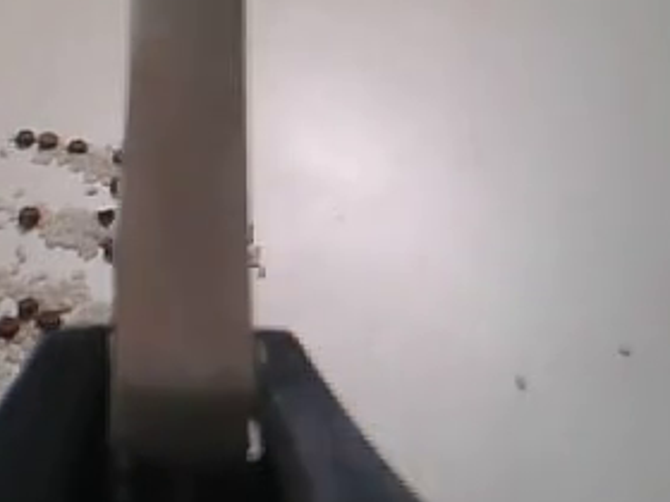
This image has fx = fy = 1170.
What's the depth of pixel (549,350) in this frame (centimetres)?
41.7
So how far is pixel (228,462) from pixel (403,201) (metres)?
0.382
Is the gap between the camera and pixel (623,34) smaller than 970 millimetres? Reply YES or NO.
YES
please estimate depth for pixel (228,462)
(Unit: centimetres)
8.9
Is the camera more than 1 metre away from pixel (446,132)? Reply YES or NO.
NO
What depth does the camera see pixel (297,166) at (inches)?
18.7
